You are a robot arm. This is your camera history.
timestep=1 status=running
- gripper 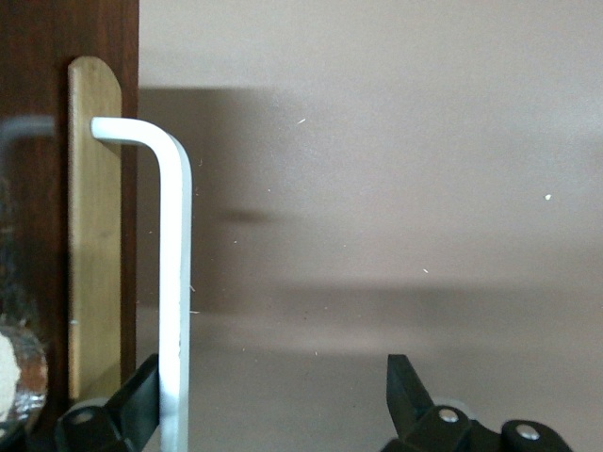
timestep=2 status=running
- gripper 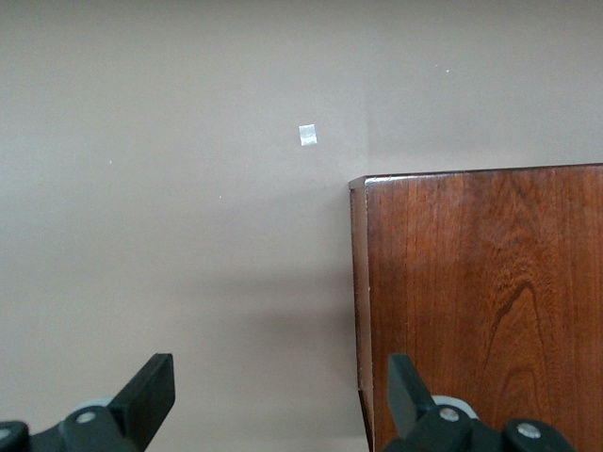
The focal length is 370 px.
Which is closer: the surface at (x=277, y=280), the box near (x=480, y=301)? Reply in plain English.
From the camera's viewpoint, the closer of the surface at (x=277, y=280) and the box near (x=480, y=301) is the box near (x=480, y=301).
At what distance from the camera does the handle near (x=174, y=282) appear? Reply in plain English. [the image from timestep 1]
The handle near (x=174, y=282) lies at roughly 12.8 cm from the camera.
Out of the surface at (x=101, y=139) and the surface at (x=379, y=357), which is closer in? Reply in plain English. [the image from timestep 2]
Looking at the surface at (x=101, y=139) and the surface at (x=379, y=357), what sits nearer the lens is the surface at (x=379, y=357).
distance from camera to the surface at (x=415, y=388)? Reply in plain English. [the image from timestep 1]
The surface at (x=415, y=388) lies at roughly 12.1 cm from the camera.
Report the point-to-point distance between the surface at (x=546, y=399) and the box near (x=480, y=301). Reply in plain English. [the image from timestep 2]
Going straight from the surface at (x=546, y=399) to the box near (x=480, y=301) covers 12.5 cm.
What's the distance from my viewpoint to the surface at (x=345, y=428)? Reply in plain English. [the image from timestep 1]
From the look of it, the surface at (x=345, y=428) is 27.9 cm from the camera.
